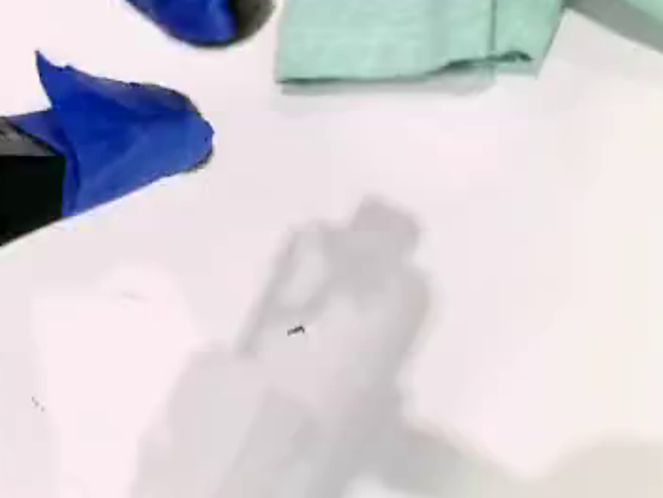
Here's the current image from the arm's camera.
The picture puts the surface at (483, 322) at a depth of 6.1 inches.
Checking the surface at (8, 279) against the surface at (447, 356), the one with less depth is the surface at (447, 356).
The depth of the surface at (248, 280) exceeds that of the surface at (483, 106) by 1.0 inches.
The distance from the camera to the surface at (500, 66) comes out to 6.0 inches.
